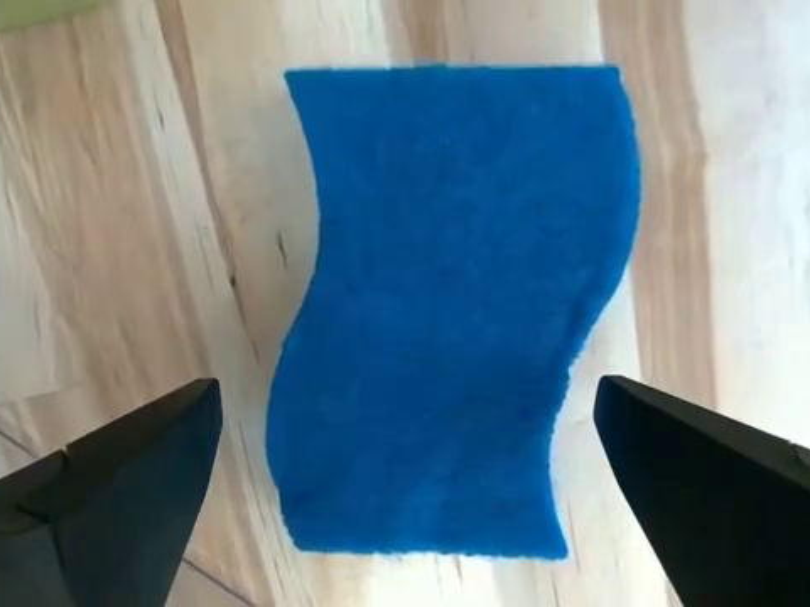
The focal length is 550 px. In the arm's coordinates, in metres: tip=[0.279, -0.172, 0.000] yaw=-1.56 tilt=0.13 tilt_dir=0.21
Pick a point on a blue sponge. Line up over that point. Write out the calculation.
Blue sponge: pixel (449, 304)
Spot straight below the gripper: (418, 384)
Offset right in the picture ~ 0.006 m
Offset up in the picture ~ 0.018 m
Picture right, in the arm's axes = (cos(yaw), sin(yaw)) = (cos(-1.56), sin(-1.56)) = (0.011, -1.000)
Picture up, in the arm's axes = (-sin(yaw), cos(yaw)) = (1.000, 0.011)
Move = offset right * picture right + offset up * picture up = 0.006 * (0.011, -1.000) + 0.018 * (1.000, 0.011) = (0.018, -0.006) m
New position = tip + move = (0.279, -0.172) + (0.018, -0.006) = (0.297, -0.178) m
Distance to move = sqrt(0.018**2 + (-0.006)**2) = 0.019 m
Lined up before moving (within 0.02 m)? 0.019 < 0.02, so yes
